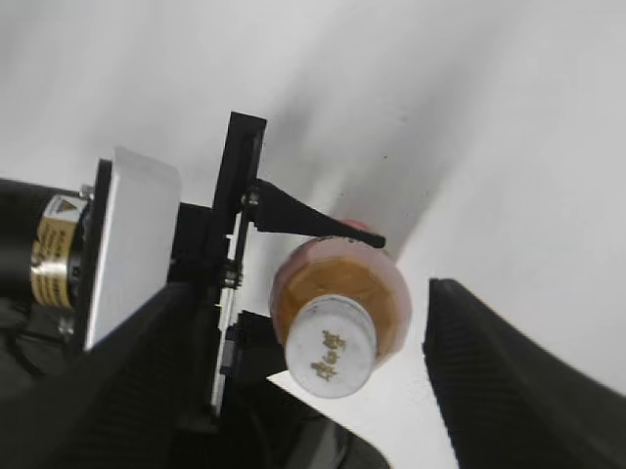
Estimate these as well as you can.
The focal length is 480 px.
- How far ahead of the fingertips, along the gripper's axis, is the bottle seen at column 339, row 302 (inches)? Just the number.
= 1.5
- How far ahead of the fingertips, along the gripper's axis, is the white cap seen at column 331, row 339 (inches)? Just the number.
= 1.0
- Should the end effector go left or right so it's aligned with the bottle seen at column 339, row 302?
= right
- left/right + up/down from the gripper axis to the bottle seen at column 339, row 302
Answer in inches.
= right 0.4 and down 0.9
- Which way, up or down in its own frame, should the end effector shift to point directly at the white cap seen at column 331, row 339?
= down
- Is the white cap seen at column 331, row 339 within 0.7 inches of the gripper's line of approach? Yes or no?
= no
